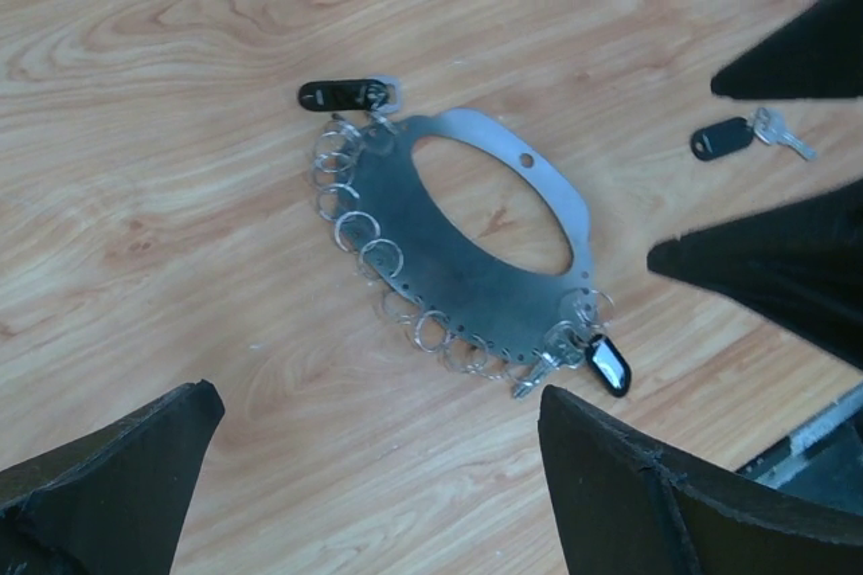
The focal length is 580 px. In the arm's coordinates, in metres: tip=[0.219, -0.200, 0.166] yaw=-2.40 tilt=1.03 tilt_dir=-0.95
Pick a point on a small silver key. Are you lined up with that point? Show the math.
Small silver key: pixel (770, 130)
Where the gripper would land if it went straight down: (309, 398)
Error right in the image ≈ 0.302 m
Error up in the image ≈ 0.180 m
Image right, in the arm's axes = (cos(yaw), sin(yaw)) = (cos(-2.40), sin(-2.40)) = (-0.737, -0.675)
Image up, in the arm's axes = (-sin(yaw), cos(yaw)) = (0.675, -0.737)
Move = error right × image right + error up × image up = 0.302 × (-0.737, -0.675) + 0.180 × (0.675, -0.737) = (-0.101, -0.337) m
New position = tip + move = (0.219, -0.200) + (-0.101, -0.337) = (0.118, -0.537) m
Length of the move = √((-0.101)² + (-0.337)²) = 0.352 m
Lined up (within 0.02 m)? 0.352 ≥ 0.02, so no
